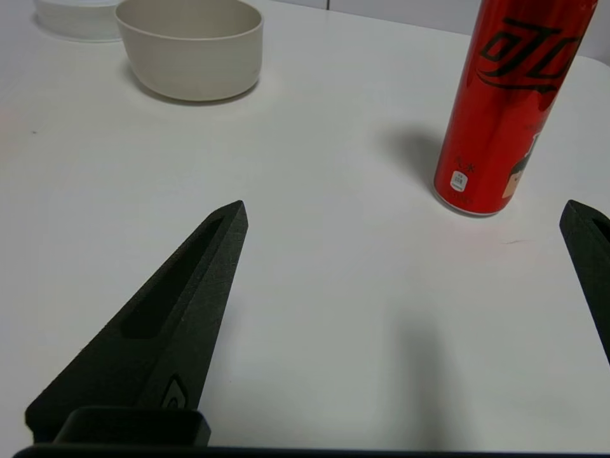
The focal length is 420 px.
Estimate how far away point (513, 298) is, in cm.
23.5
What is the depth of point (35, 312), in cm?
18.5
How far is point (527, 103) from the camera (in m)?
0.225
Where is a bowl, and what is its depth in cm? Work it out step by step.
Location: (195, 43)
Endpoints: (126, 50), (261, 50)
Size in pixels = 261 - 126 = 135 px
Actual size ~ 10.0 cm
Distance = focal length * actual size / size in pixels = 420 * 10.0 / 135 = 31.1 cm
